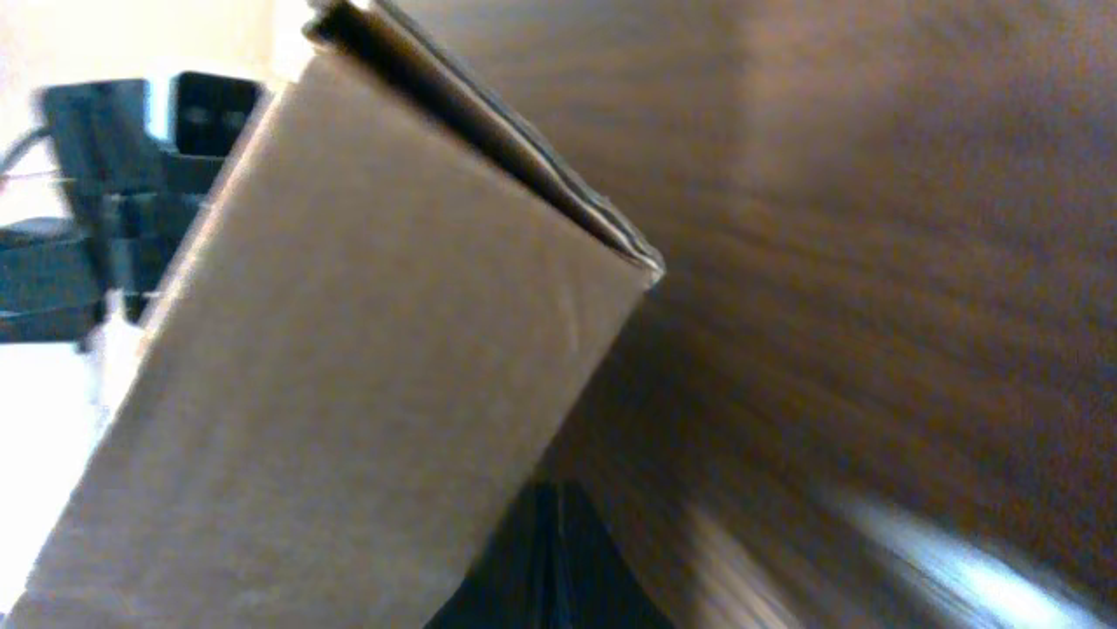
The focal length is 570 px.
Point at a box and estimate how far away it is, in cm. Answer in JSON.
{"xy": [412, 276], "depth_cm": 5.2}
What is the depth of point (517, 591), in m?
0.061
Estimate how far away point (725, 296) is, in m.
0.068
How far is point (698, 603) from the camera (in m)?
0.094
